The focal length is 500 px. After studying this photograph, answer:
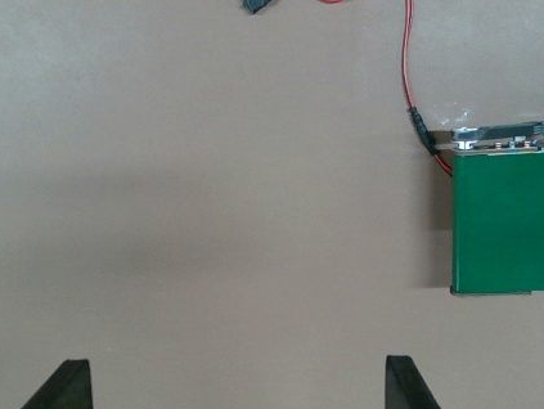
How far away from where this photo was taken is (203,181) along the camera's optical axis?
0.589 metres

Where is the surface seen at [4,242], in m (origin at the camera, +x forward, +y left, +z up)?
(0.621, 0.334, -0.047)

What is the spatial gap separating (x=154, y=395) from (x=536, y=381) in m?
0.486

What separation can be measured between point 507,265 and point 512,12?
272 millimetres

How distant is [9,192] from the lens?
605 millimetres

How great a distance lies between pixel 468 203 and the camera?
512mm

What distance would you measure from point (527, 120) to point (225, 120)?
0.341m

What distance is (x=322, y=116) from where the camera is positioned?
0.564 m

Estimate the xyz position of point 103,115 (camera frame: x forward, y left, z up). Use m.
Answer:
(0.576, 0.196, 0.104)

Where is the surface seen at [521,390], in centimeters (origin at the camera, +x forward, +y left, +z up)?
(63.2, -31.3, -23.3)

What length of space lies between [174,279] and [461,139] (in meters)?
0.370

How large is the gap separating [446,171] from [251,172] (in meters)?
0.225

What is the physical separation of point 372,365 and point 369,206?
20.7 cm

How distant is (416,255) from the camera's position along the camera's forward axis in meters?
0.598

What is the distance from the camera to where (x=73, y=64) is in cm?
56.3

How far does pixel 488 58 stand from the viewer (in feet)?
1.764

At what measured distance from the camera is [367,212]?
0.588 metres

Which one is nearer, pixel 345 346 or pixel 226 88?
pixel 226 88

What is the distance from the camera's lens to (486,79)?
1.782 feet

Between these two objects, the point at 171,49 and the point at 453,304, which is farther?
the point at 453,304

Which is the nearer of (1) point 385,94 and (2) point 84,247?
(1) point 385,94
